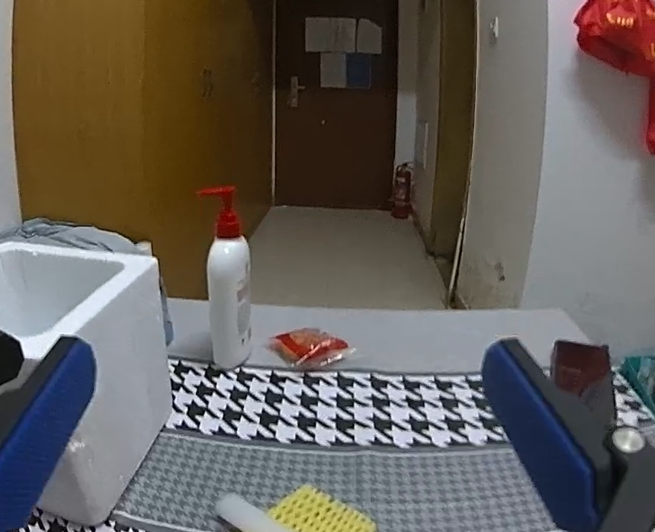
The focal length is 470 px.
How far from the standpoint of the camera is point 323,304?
235.8cm

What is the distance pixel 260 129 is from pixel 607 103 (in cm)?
260.3

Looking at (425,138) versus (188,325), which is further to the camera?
(425,138)

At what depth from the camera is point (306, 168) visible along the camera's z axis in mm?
3971

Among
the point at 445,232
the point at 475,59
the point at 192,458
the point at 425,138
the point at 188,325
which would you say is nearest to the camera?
the point at 192,458

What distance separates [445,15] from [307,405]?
105.78 inches

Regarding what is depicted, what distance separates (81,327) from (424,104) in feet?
11.10

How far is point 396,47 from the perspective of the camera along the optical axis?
3557mm

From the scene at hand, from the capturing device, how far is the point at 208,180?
2.19 metres

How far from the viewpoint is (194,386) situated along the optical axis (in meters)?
0.47

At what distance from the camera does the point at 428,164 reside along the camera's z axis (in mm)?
3082

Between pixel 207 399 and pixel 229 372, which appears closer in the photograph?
pixel 207 399

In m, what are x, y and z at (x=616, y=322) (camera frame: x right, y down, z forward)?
(1.049, 0.236, 1.458)

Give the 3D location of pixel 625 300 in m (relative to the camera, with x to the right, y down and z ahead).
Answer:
(1.066, 0.156, 1.426)

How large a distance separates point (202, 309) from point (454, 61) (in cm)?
248.0

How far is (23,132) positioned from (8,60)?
0.29 meters

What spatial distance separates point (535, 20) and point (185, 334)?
1.37 meters

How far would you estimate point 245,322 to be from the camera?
1.663ft

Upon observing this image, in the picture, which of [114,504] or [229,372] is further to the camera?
[229,372]

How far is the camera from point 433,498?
0.34 metres

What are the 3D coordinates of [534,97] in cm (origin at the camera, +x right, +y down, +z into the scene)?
(67.0, -50.9, 131.0)

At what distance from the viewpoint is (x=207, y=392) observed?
46.8 cm

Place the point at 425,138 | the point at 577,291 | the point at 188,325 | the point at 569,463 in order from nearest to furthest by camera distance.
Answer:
the point at 569,463
the point at 188,325
the point at 577,291
the point at 425,138
